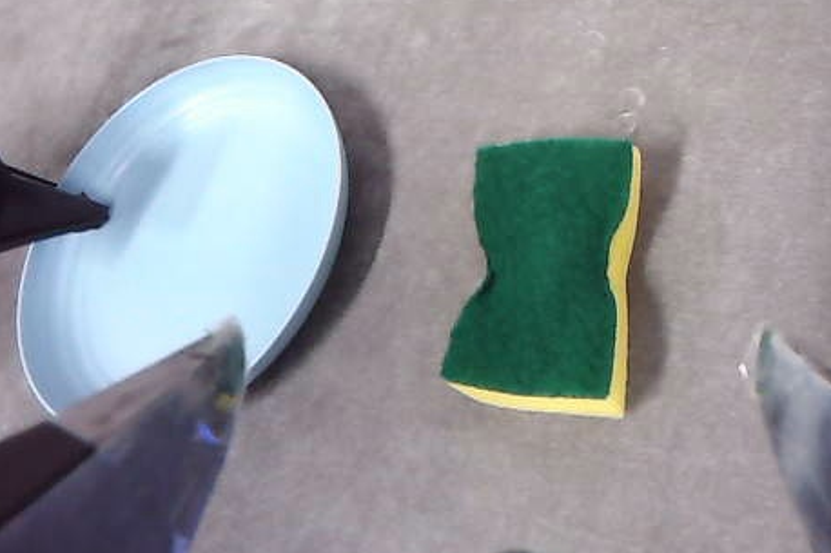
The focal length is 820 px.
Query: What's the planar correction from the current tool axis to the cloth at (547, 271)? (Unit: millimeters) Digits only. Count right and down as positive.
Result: [17, 66]
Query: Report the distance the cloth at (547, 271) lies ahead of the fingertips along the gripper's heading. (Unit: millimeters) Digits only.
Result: 157
